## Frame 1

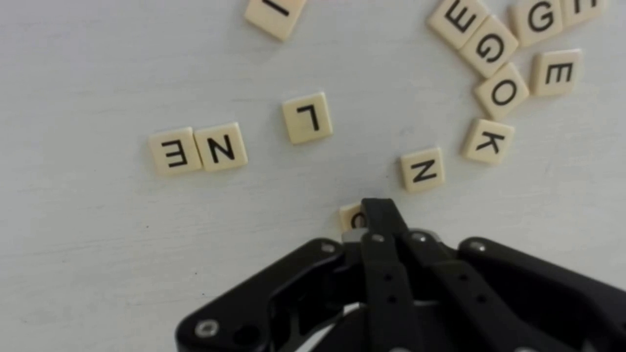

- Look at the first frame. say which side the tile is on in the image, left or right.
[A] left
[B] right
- [A] left
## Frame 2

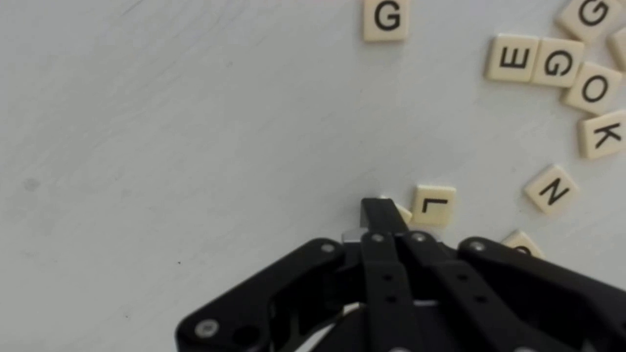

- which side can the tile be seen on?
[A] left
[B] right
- [B] right
